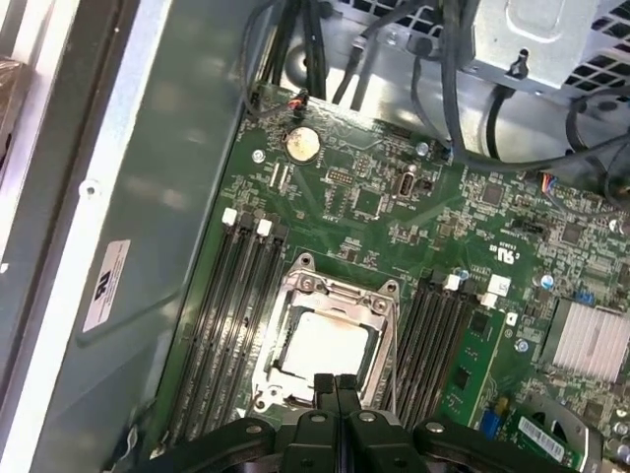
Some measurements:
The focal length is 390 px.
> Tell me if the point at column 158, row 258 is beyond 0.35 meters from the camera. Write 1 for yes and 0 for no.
0
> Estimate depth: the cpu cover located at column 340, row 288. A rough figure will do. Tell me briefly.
0.24 meters from the camera.
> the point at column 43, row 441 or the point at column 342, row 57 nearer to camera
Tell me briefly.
The point at column 43, row 441.
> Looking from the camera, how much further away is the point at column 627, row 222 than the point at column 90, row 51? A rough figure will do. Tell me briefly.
Just about 0.16 meters.
